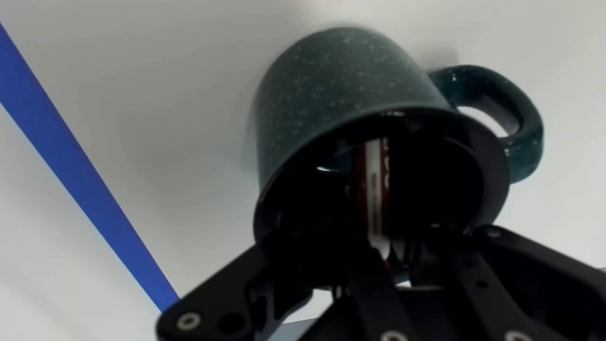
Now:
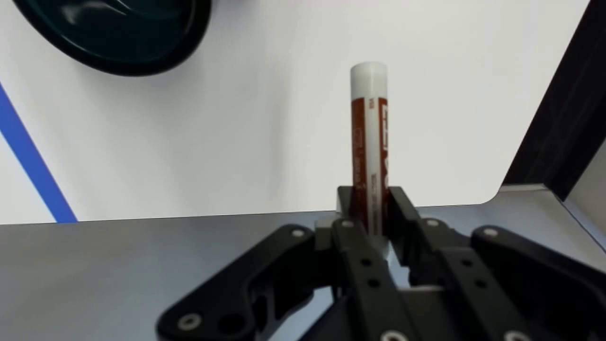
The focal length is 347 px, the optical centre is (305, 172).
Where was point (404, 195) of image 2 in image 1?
moved
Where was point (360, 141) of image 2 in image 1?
moved
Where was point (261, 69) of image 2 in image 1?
hidden
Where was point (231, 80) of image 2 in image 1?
hidden
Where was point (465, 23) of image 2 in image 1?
out of view
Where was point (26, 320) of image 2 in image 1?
out of view
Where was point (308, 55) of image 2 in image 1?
hidden
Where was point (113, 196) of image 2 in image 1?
hidden
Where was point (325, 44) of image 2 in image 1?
hidden
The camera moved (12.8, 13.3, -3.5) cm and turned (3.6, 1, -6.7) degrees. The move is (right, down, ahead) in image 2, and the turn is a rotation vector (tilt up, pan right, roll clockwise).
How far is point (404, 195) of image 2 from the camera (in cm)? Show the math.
In image 1: it moved, so can't triangulate
Depth by eye ≈ 15.6 cm
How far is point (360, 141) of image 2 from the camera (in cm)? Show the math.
In image 1: it moved, so can't triangulate
Depth by eye ≈ 15.4 cm
